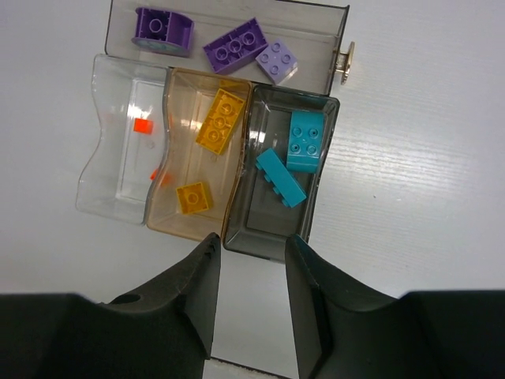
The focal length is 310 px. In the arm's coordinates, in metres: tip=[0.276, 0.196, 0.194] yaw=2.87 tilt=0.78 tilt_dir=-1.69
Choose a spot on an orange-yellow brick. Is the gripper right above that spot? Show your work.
Orange-yellow brick: pixel (216, 130)
Going straight down, the gripper lands at: (281, 199)
Error right in the image: about -0.067 m
Error up in the image: about 0.077 m
Image right, in the arm's axes = (cos(yaw), sin(yaw)) = (cos(2.87), sin(2.87)) = (-0.963, 0.268)
Image up, in the arm's axes = (-sin(yaw), cos(yaw)) = (-0.268, -0.963)
Move = error right * image right + error up * image up = -0.067 * (-0.963, 0.268) + 0.077 * (-0.268, -0.963) = (0.044, -0.092) m
New position = tip + move = (0.276, 0.196) + (0.044, -0.092) = (0.320, 0.104) m
Distance to move = sqrt(0.044^2 + (-0.092)^2) = 0.102 m
Lined up (within 0.02 m)? 0.102 >= 0.02, so no
